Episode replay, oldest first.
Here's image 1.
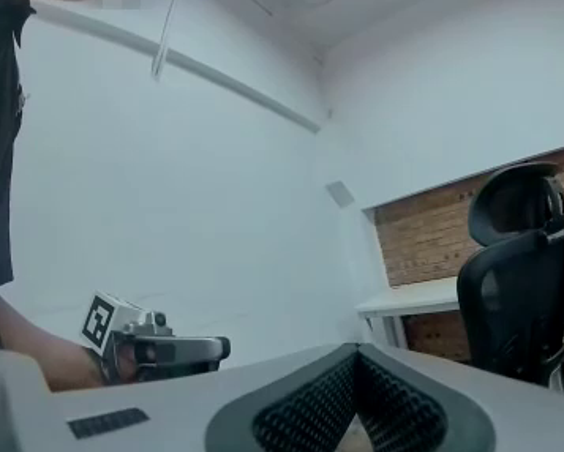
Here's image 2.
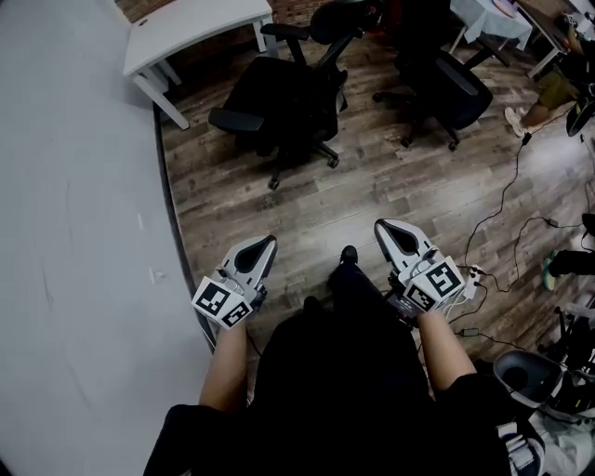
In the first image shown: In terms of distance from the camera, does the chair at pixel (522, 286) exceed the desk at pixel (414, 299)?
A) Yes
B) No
B
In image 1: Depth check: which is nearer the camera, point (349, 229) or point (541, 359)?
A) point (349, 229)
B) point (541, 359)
B
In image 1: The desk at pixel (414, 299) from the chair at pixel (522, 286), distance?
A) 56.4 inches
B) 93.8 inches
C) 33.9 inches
C
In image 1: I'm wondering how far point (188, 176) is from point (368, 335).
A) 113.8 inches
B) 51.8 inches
B
